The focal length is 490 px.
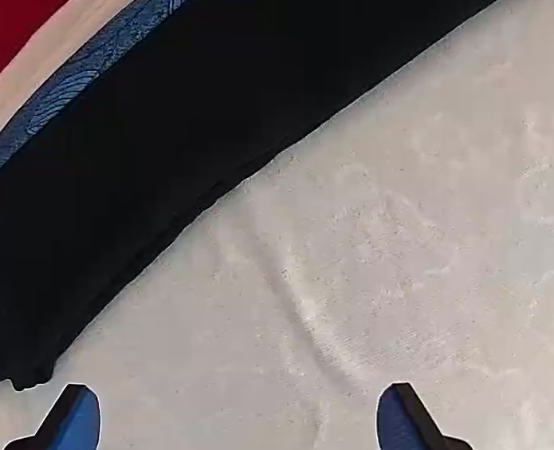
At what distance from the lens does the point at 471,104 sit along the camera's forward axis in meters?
0.253

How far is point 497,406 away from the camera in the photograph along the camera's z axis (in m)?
0.247

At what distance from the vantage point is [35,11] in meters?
0.356

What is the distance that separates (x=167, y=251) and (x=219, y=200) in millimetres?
49

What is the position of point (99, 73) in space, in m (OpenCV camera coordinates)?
(-0.129, -0.115, 0.335)

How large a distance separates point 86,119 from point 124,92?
0.039m

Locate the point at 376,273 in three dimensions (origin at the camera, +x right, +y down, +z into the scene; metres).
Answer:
(0.055, 0.026, 0.267)

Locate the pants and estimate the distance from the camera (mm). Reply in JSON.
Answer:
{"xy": [218, 122], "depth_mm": 296}

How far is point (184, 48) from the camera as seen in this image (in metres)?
0.309

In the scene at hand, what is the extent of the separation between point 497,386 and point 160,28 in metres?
0.313

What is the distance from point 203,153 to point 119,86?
9.2cm

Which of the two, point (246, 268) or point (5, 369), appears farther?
point (5, 369)

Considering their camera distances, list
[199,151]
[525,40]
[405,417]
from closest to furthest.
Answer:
[405,417] → [525,40] → [199,151]

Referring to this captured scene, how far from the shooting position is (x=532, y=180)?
240 millimetres

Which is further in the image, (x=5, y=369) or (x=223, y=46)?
(x=5, y=369)

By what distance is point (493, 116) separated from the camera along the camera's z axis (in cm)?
24.9

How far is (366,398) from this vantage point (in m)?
0.268

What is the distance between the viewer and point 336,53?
267mm

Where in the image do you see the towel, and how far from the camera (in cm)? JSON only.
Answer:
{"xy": [489, 266], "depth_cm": 24.7}
